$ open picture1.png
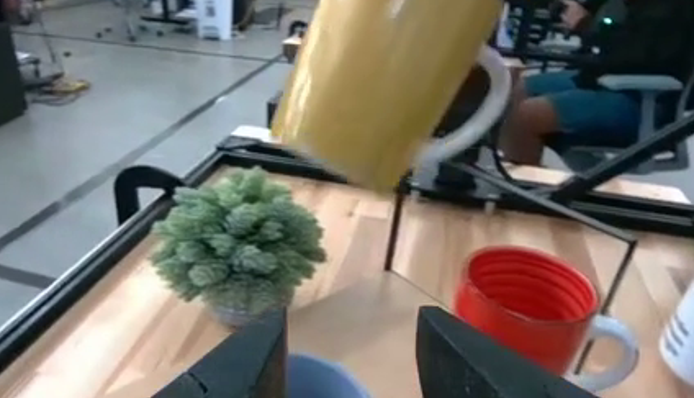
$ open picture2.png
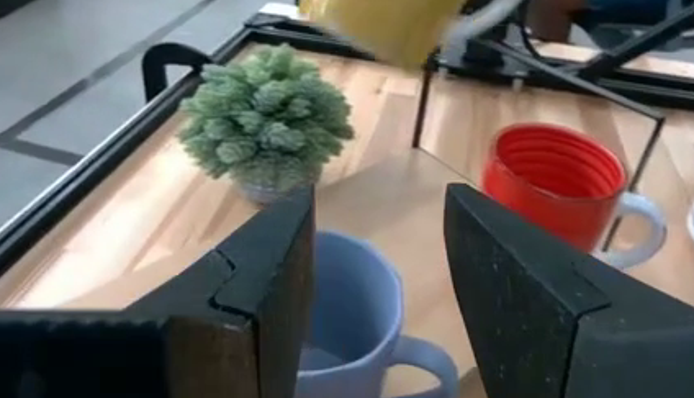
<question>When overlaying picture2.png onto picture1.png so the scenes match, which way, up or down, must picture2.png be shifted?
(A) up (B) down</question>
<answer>B</answer>
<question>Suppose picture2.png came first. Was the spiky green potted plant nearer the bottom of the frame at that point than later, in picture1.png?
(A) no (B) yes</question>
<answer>A</answer>
